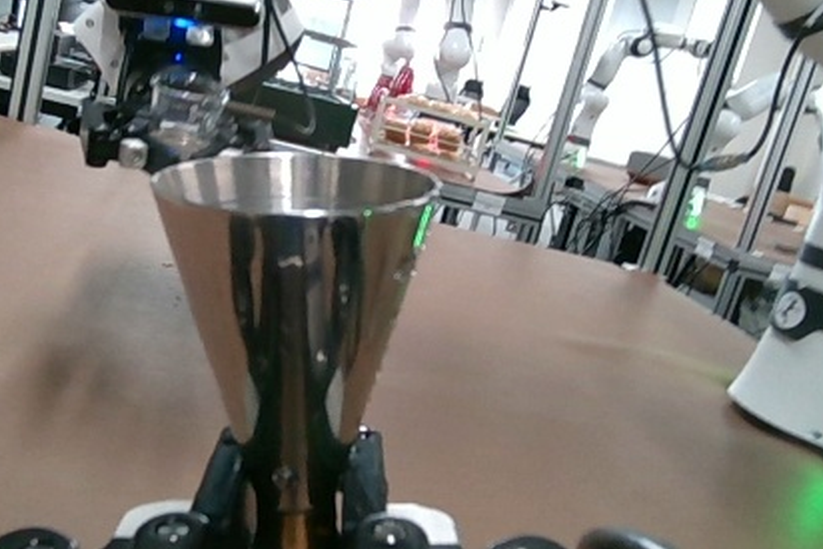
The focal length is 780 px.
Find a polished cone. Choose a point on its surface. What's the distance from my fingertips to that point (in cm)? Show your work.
Where the fingertips would meet: at (299, 500), depth ≈ 16.4 cm
Polished cone: at (294, 244), depth ≈ 10.7 cm
Forward = object depth - fingertip depth = 10.7 - 16.4 = -5.7 cm
Right of the fingertips ≈ 0.3 cm
Down from the fingertips ≈ -5.7 cm
Distance = √(forward² + right² + down²) = √((-5.7)² + 0.3² + (-5.7)²) = 8.1 cm
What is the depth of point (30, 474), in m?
0.406
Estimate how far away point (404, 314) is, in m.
0.839
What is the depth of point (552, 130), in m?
2.050
